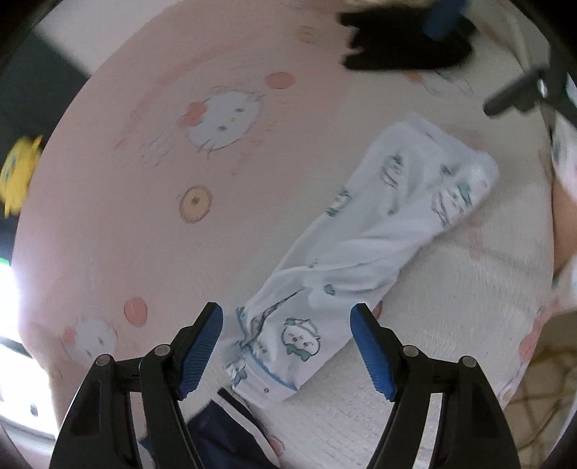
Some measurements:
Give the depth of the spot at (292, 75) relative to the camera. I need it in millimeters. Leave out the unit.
381

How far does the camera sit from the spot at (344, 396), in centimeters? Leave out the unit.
15.5

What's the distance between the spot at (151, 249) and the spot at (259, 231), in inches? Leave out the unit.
8.9

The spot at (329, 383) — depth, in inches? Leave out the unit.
6.6

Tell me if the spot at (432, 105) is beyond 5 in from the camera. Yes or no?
Yes

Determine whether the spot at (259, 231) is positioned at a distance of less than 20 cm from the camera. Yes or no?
No

